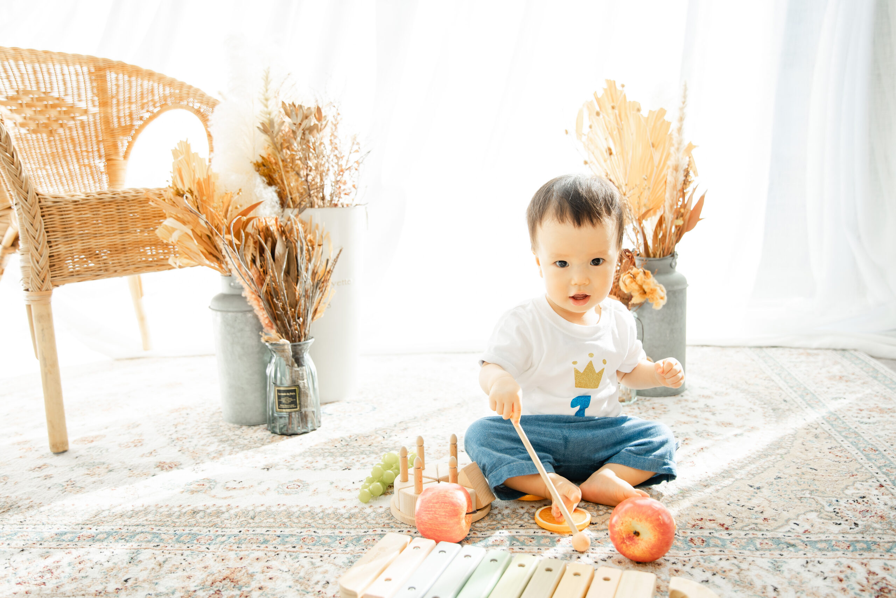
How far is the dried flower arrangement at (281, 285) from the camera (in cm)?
158.5
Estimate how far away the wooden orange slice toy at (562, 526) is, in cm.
117.4
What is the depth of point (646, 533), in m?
1.03
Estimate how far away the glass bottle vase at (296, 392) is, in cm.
161.7
